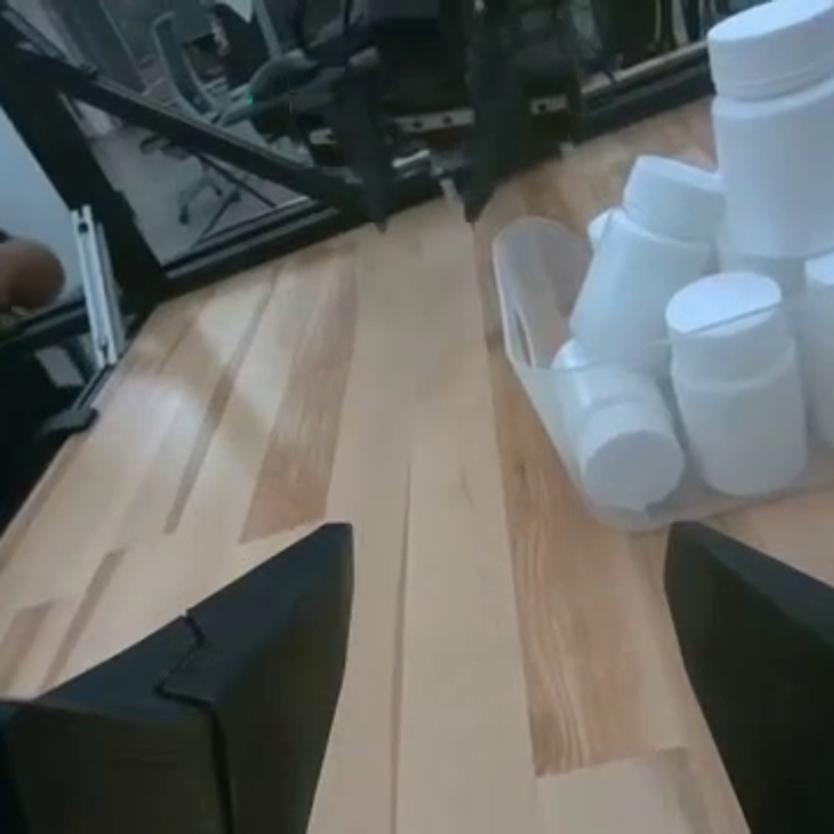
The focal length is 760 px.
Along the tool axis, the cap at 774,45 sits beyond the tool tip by 5.3 inches.
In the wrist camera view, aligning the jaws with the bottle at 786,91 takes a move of 3.5 inches to the right and 2.7 inches up.
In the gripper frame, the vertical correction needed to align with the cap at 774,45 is 3.2 inches up.
